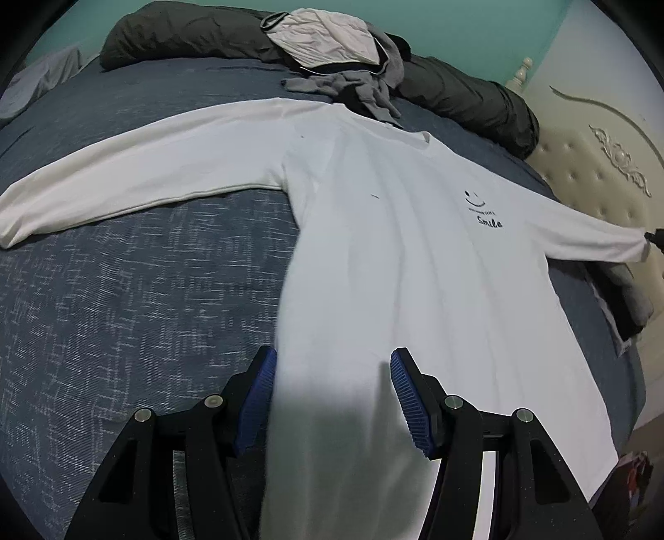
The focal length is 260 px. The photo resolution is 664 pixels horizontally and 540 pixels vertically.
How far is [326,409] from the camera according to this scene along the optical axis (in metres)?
0.117

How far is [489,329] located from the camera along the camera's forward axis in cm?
19.2

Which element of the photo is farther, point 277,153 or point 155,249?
point 277,153

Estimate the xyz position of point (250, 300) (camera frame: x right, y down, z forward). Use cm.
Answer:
(-5.0, 1.0, 14.9)

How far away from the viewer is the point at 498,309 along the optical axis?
21.1cm

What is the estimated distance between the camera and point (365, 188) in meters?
0.234

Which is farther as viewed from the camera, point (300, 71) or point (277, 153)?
point (300, 71)

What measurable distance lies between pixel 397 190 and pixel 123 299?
10.42 inches

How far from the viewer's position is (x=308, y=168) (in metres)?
0.226

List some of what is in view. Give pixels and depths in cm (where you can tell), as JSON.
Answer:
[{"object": "blue bed", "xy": [124, 290], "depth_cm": 11.9}, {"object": "dark bedding roll", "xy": [186, 37]}]

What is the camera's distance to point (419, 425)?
0.251ft

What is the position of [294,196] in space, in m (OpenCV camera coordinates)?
(-0.032, -0.070, 0.198)

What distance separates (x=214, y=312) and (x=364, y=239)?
4.59 inches

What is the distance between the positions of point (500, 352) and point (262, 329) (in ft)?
0.628

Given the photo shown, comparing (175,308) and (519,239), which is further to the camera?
(519,239)

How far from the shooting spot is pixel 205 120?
0.220 meters

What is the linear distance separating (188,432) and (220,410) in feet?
0.046

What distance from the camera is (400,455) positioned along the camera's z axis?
0.113m
